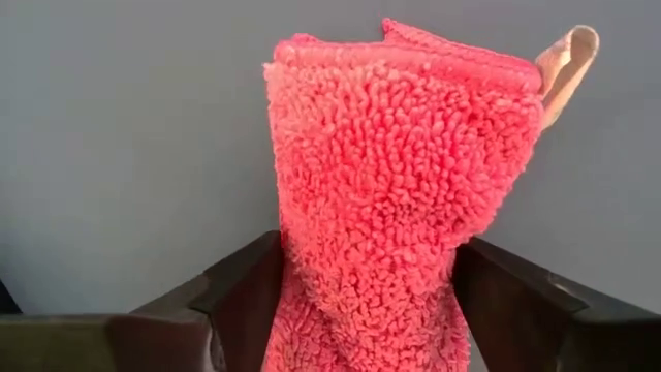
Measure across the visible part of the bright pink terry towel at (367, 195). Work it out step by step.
Physical size ≈ 5.9 cm
Endpoints: (279, 195), (504, 195)
Apparent size = 504 − 279 = 225 px
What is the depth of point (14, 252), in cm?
12.7
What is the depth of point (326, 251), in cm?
8.7
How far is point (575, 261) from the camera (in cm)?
11.4
